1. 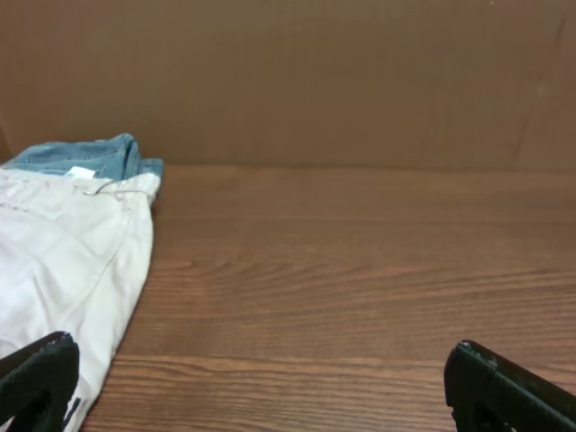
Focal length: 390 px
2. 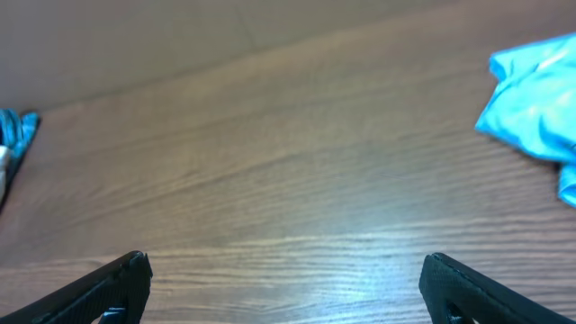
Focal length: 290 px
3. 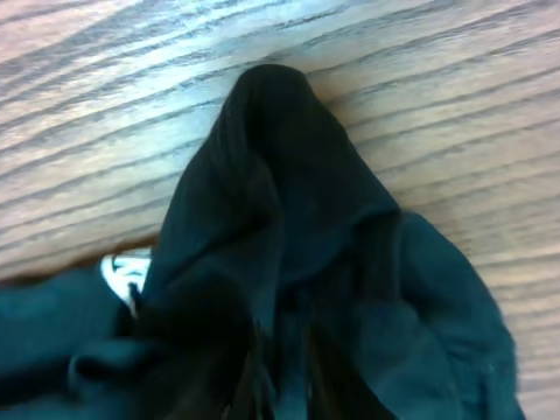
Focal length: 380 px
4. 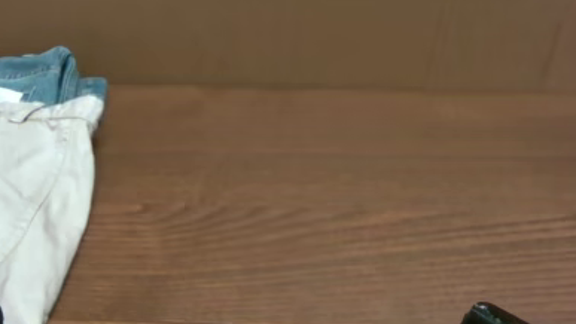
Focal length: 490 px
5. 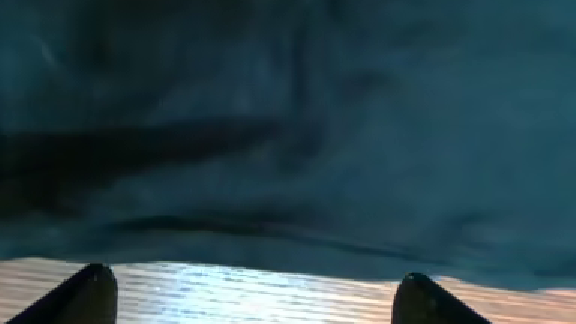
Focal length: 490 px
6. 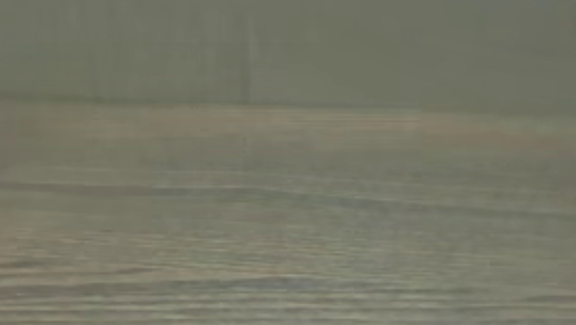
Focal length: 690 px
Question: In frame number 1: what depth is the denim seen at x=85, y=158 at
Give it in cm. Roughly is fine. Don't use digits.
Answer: fifty-three centimetres

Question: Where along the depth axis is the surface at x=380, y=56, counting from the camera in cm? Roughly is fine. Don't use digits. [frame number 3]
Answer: thirteen centimetres

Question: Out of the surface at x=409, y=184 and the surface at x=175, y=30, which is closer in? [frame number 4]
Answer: the surface at x=409, y=184

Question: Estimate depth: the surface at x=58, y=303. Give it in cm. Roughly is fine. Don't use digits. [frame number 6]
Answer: forty centimetres

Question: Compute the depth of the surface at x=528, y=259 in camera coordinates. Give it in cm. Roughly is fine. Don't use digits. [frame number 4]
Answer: thirty-eight centimetres

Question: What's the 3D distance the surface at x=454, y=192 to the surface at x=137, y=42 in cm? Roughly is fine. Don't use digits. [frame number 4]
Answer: forty-one centimetres

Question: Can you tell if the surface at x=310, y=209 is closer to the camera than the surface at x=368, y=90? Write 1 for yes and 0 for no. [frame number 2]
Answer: 1

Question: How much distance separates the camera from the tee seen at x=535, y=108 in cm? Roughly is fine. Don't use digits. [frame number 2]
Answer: thirty-one centimetres

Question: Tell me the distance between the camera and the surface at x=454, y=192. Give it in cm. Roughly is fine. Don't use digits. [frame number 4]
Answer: forty-five centimetres

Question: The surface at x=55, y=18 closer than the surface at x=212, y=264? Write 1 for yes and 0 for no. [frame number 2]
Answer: 0

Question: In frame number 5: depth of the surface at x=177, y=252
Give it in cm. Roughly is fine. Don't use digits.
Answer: sixteen centimetres

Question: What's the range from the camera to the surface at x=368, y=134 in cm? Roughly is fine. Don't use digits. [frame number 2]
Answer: thirty-nine centimetres

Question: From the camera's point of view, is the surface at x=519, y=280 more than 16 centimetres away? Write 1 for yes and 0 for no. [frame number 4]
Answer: 1

